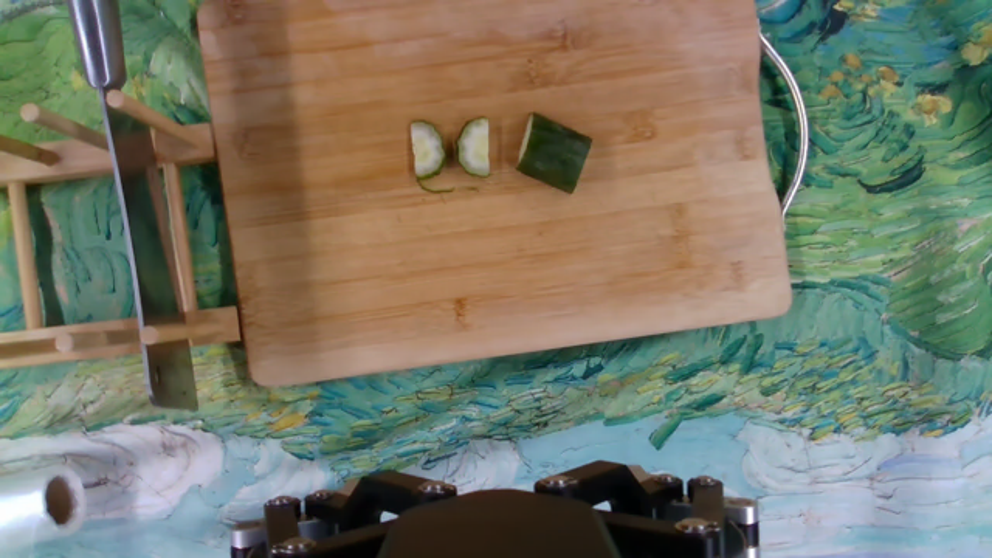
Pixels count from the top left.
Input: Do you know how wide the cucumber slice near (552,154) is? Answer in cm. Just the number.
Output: 3.8
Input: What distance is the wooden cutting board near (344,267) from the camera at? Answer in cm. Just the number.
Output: 42.9
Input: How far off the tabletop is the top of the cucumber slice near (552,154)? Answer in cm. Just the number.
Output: 3.3
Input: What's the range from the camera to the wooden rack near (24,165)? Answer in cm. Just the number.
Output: 42.3
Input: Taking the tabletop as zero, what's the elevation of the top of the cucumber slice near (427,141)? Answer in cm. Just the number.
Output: 1.9
